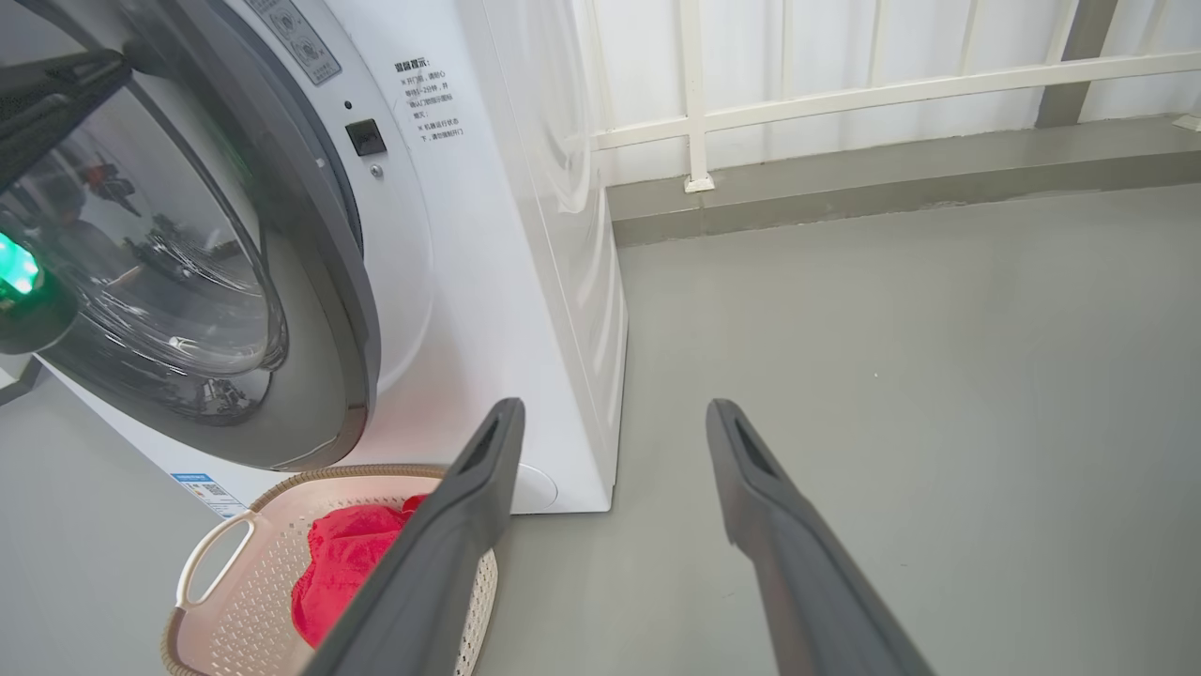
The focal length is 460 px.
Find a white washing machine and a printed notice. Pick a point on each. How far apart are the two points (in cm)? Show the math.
White washing machine: at (410, 315), depth ≈ 41.1 cm
Printed notice: at (432, 109), depth ≈ 28.6 cm
Offset across the image ≈ 13.0 cm
Depth offset = 41.1 − 28.6 = 12.5 cm
Total distance = √(offset across the image² + depth offset²) = √(13.0² + 12.5²) = 18.0 cm
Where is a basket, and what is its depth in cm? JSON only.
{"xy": [231, 637], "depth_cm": 46.6}
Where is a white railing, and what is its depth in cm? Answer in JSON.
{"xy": [1061, 71], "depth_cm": 94.3}
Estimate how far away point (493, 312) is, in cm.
37.9
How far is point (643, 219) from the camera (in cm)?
112.4
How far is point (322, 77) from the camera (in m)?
0.296
